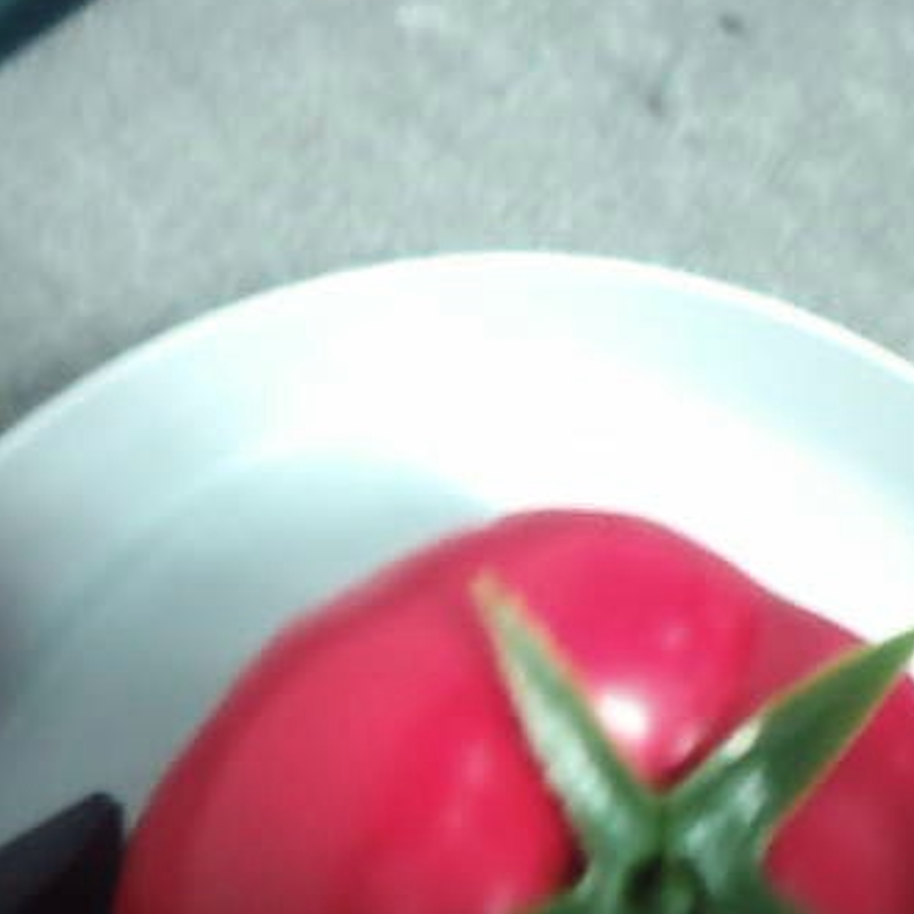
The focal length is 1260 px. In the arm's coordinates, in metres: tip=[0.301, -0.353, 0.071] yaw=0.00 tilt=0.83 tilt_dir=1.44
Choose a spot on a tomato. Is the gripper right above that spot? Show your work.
Tomato: at (356, 823)
Where the gripper would land: (558, 821)
Gap right in the image: about -0.019 m
Gap up in the image: about -0.007 m
Image right, in the arm's axes = (cos(yaw), sin(yaw)) = (cos(0.00), sin(0.00)) = (1.000, 0.000)
Image up, in the arm's axes = (-sin(yaw), cos(yaw)) = (0.000, 1.000)
Move = gap right * image right + gap up * image up = -0.019 * (1.000, 0.000) + (-0.007) * (0.000, 1.000) = (-0.019, -0.007) m
Target = tip + move = (0.301, -0.353) + (-0.019, -0.007) = (0.282, -0.360) m
Distance to move = sqrt((-0.019)^2 + (-0.007)^2) = 0.02025 m
Lined up (within 0.02 m)? 0.02025 >= 0.02, so no
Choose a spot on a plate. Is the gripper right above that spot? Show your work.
Plate: at (43, 634)
Where the gripper would land: (558, 821)
Gap right in the image: about -0.060 m
Gap up in the image: about 0.029 m
Image right, in the arm's axes = (cos(yaw), sin(yaw)) = (cos(0.00), sin(0.00)) = (1.000, 0.000)
Image up, in the arm's axes = (-sin(yaw), cos(yaw)) = (0.000, 1.000)
Move = gap right * image right + gap up * image up = -0.060 * (1.000, 0.000) + 0.029 * (0.000, 1.000) = (-0.060, 0.029) m
Target = tip + move = (0.301, -0.353) + (-0.060, 0.029) = (0.241, -0.324) m
Distance to move = sqrt((-0.060)^2 + 0.029^2) = 0.067 m
Lined up (within 0.02 m)? 0.067 >= 0.02, so no
